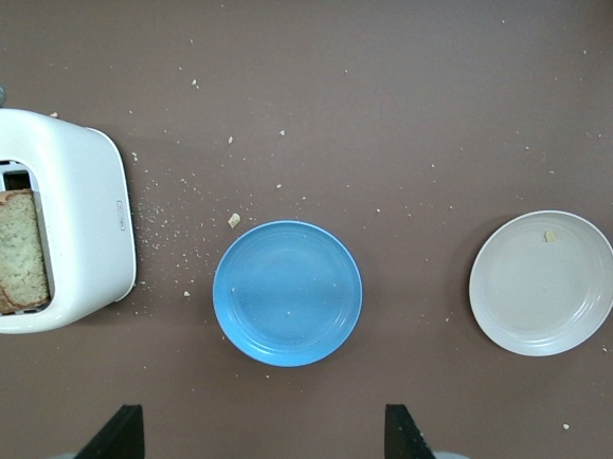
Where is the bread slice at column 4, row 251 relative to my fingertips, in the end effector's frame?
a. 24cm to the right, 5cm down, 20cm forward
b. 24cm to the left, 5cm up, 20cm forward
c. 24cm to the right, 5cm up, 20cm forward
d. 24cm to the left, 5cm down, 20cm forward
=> b
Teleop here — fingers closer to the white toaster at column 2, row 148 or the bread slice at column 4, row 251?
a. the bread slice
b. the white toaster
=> a
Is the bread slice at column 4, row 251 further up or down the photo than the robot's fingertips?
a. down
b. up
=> b
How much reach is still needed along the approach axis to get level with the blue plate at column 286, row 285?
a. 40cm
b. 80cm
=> a
